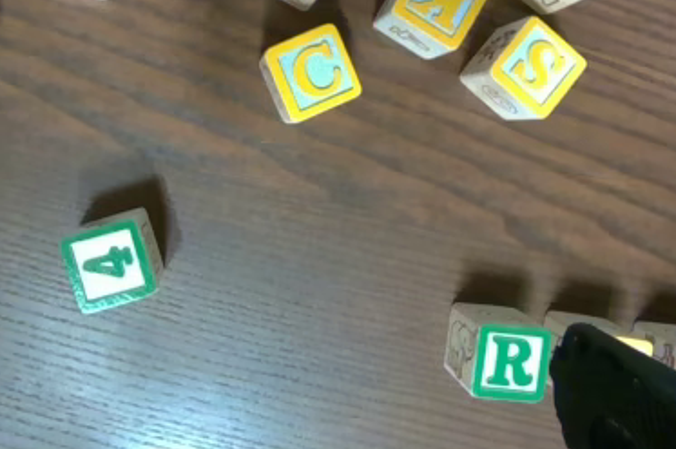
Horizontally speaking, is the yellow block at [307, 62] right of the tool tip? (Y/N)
Y
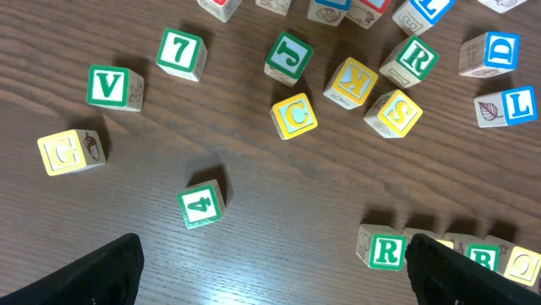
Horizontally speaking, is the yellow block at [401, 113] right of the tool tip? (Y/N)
Y
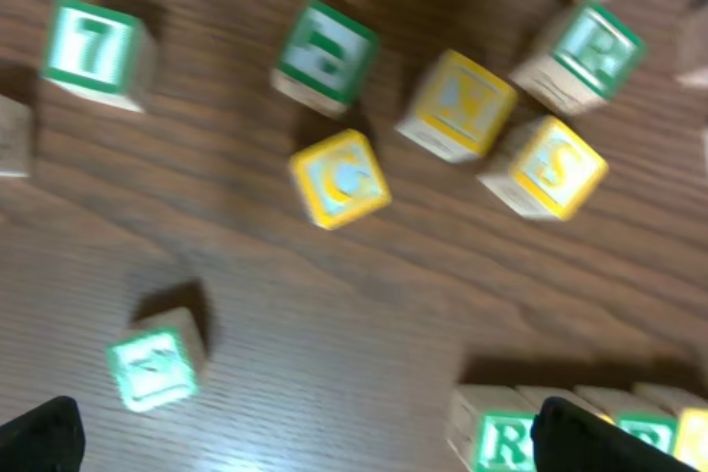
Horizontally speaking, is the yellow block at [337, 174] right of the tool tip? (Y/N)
Y
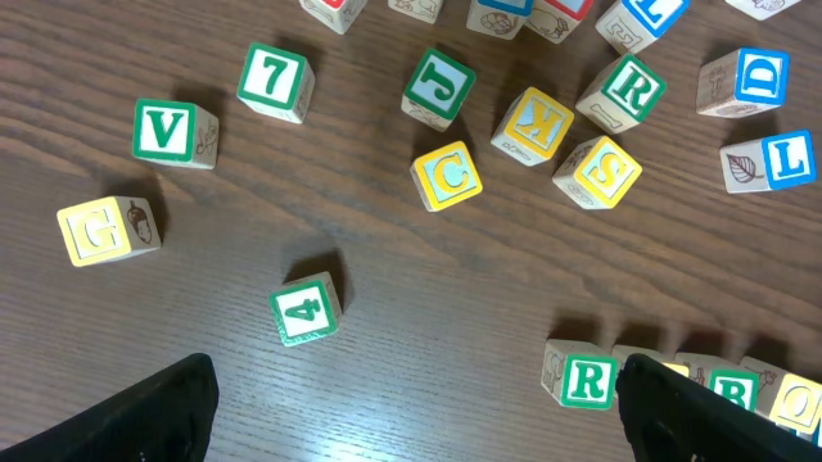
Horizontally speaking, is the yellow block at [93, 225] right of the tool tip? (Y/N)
N
